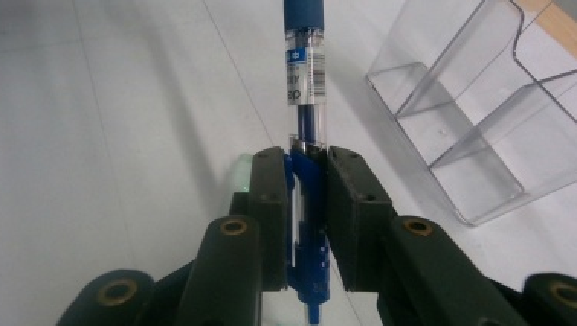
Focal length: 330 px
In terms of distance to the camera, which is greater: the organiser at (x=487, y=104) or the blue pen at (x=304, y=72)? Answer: That would be the organiser.
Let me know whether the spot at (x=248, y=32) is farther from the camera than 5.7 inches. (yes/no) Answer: Yes
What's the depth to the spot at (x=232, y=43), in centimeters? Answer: Roughly 24.0 centimeters from the viewpoint.
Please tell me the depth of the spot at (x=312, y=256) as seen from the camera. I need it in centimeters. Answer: Around 9.3 centimeters.
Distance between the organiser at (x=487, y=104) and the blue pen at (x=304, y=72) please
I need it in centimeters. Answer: My estimate is 12.5 centimeters.
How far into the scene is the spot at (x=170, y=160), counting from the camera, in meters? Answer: I'd say 0.187 meters.
